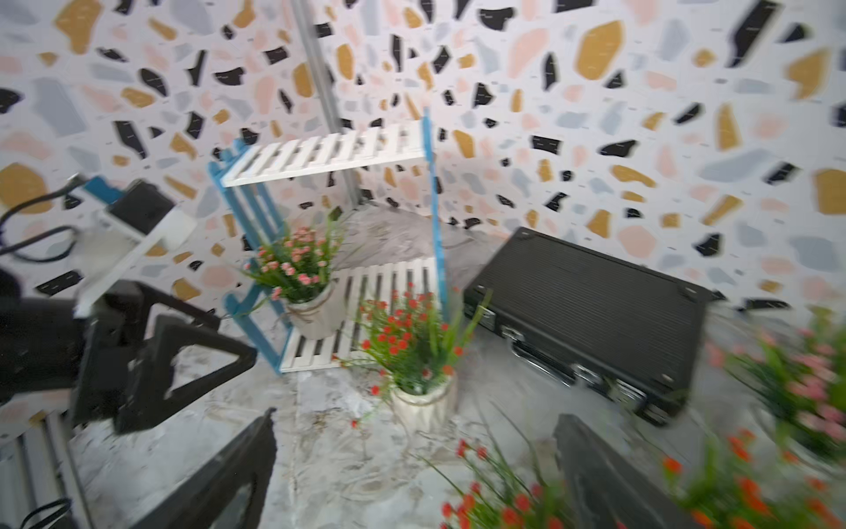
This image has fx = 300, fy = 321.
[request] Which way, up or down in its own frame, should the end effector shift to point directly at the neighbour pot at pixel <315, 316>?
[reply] Down.
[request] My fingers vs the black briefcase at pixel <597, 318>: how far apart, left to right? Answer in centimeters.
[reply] Right: 25.1 centimeters.
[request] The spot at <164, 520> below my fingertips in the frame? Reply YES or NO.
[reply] YES.
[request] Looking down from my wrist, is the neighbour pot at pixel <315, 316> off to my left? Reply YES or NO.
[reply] YES.
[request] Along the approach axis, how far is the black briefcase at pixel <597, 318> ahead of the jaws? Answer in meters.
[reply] 0.279 meters.
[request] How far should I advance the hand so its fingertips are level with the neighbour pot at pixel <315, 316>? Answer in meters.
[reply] 0.329 meters.
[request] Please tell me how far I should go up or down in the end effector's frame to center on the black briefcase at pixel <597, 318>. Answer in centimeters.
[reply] Down: 16.3 centimeters.
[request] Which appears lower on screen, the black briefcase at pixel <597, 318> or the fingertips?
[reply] The fingertips.
